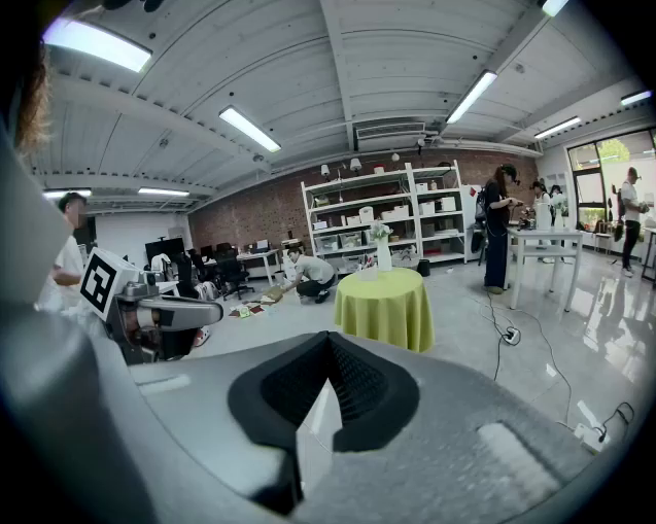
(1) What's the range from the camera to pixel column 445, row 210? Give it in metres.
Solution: The distance from the camera to pixel column 445, row 210 is 2.286m.
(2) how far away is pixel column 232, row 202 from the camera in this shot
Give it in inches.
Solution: Pixel column 232, row 202 sits 145.8in from the camera.
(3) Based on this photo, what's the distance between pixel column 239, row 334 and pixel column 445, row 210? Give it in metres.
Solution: Measured point to point, pixel column 239, row 334 and pixel column 445, row 210 are 3.619m apart.
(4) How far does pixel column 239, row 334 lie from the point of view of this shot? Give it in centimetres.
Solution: The z-distance from the camera to pixel column 239, row 334 is 157.5cm.
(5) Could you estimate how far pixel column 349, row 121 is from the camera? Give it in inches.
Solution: Seen from the camera, pixel column 349, row 121 lies at a depth of 73.5in.
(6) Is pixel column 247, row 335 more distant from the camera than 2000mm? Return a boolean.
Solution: False
